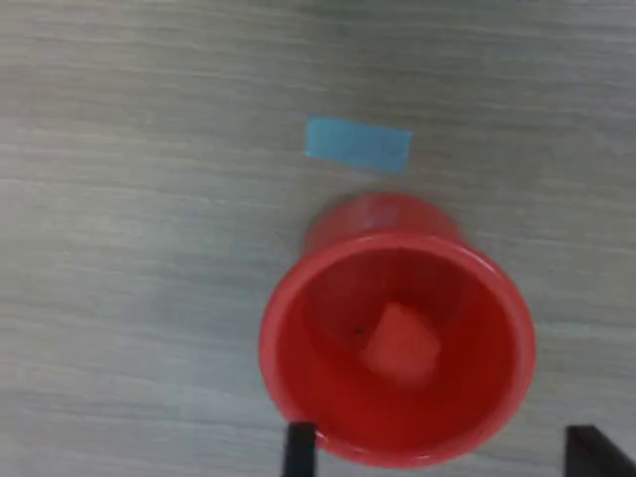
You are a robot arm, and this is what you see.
Quick one: the red bin near (397, 421) or pixel (31, 354), which is farther out from the camera?
(1) pixel (31, 354)
(2) the red bin near (397, 421)

1

Quick one: pixel (414, 20) or pixel (255, 233), which is farther out from the camera?
(1) pixel (255, 233)
(2) pixel (414, 20)

1

Quick one: pixel (490, 305) or pixel (223, 356), which is farther out from the camera?
(1) pixel (223, 356)
(2) pixel (490, 305)

1

Quick one: pixel (65, 152) or pixel (85, 362), which is farther out from the camera?
(1) pixel (65, 152)
(2) pixel (85, 362)

2

